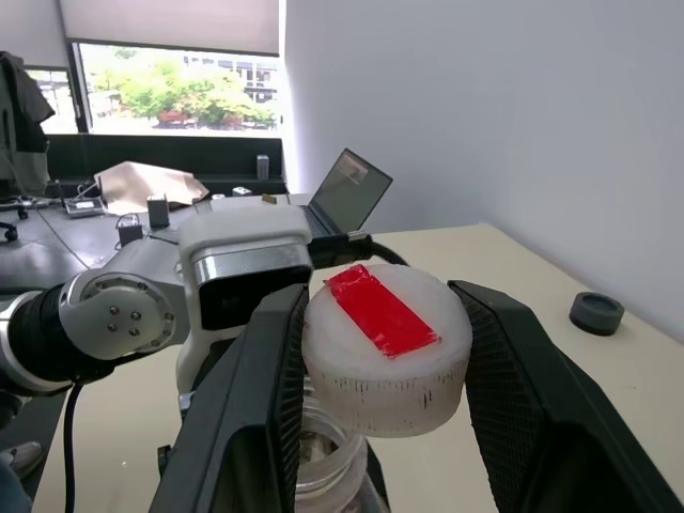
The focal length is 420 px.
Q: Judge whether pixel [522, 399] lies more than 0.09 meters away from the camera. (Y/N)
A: N
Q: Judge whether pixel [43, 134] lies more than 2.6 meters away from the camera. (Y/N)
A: N
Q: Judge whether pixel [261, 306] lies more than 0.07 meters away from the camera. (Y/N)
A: Y
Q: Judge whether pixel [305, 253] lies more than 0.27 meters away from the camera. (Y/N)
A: N
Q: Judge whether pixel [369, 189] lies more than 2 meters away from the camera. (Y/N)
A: N
